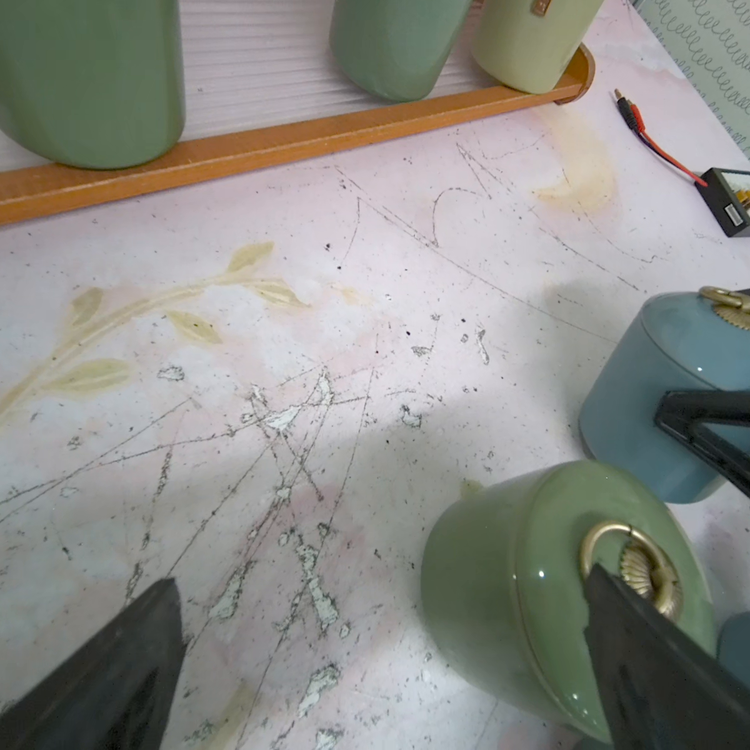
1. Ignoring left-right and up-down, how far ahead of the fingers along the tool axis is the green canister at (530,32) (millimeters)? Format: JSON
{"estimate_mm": 301}
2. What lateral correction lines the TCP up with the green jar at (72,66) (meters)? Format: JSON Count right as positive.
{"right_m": -0.106}
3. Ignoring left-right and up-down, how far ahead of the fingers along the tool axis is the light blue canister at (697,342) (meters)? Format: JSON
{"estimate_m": 0.103}
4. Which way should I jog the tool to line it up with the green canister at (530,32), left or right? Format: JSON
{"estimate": "right"}
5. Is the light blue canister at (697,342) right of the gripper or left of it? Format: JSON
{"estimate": "right"}
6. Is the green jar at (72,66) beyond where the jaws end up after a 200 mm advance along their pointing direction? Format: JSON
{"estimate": false}
